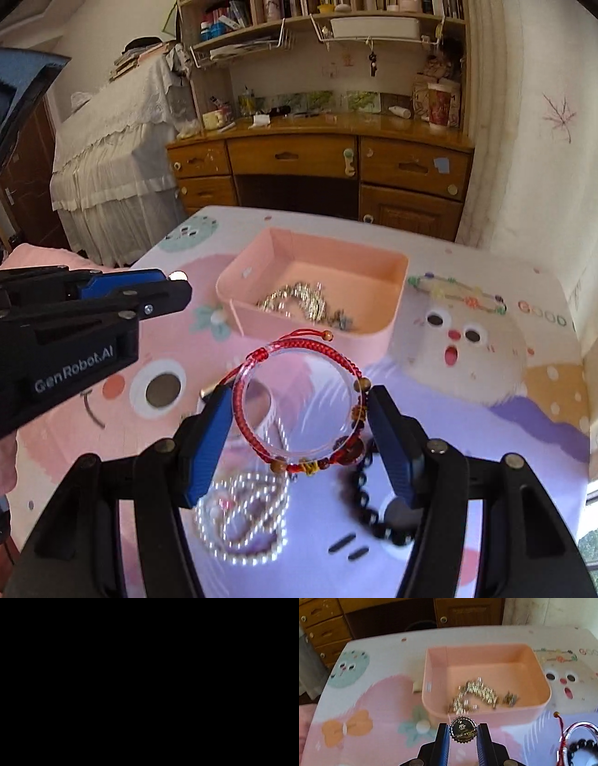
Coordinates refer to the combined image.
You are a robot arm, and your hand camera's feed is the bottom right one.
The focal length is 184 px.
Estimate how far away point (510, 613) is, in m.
0.78
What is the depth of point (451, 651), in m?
0.30
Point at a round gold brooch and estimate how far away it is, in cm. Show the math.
Pixel: (462, 731)
Edges: (463, 716), (463, 743)
Span in pixels = 743 − 716 = 27 px
Real span ≈ 1.9 cm
Distance = focal length × real span ÷ span in pixels = 184 × 1.9 ÷ 27 = 12.9 cm
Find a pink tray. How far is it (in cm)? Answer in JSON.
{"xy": [532, 710], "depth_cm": 22.2}
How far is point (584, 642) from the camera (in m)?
0.37
